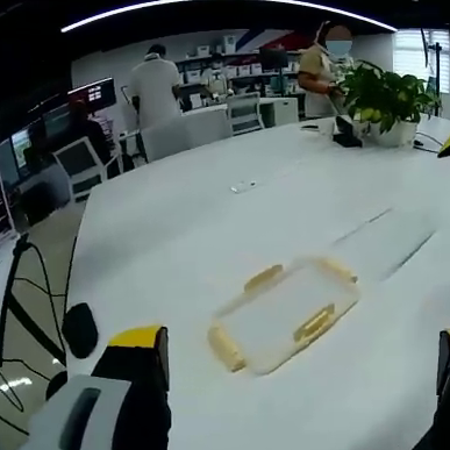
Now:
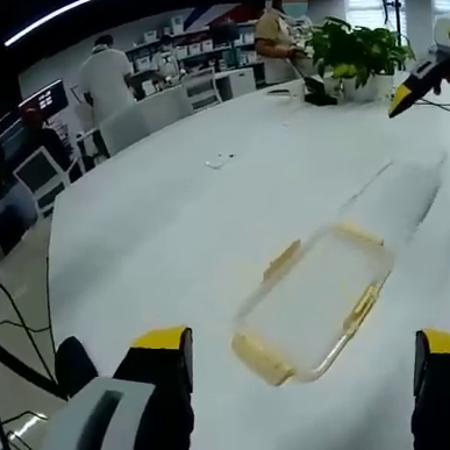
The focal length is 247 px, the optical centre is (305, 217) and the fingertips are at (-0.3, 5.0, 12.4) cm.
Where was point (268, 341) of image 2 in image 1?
[232, 336]
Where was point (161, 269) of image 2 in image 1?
[169, 269]
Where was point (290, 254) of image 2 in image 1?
[270, 274]
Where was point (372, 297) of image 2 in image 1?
[327, 320]
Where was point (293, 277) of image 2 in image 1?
[270, 293]
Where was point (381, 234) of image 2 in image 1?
[356, 273]
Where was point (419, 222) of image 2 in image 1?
[395, 268]
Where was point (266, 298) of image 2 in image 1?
[246, 306]
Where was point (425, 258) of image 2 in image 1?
[390, 300]
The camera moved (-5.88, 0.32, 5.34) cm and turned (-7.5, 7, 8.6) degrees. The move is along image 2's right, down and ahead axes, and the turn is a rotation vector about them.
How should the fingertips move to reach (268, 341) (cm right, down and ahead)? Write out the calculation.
In image 1: (232, 336)
Lens distortion: too large to triangulate
Depth ≈ 21.3 cm
Right of the camera ≈ -3.5 cm
Down from the camera ≈ 11.9 cm
Offset = (right, down, depth) - fingertips = (-3.5, 11.9, 21.3) - (-0.3, 5.0, 12.4) = (-3.2, 6.9, 8.9) cm
Would the fingertips close on that exact spot? no
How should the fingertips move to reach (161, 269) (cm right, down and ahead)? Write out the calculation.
In image 1: (169, 269)
Lens distortion: too large to triangulate
Depth ≈ 29.2 cm
Right of the camera ≈ -19.8 cm
Down from the camera ≈ 7.1 cm
Offset = (right, down, depth) - fingertips = (-19.8, 7.1, 29.2) - (-0.3, 5.0, 12.4) = (-19.5, 2.1, 16.8) cm
Would the fingertips close on that exact spot? no
